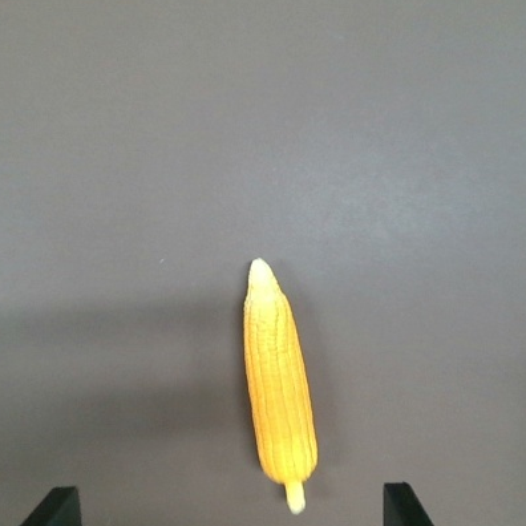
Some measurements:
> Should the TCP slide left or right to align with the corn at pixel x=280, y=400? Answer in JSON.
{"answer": "right"}
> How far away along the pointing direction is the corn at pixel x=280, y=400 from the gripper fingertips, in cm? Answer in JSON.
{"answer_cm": 23.8}
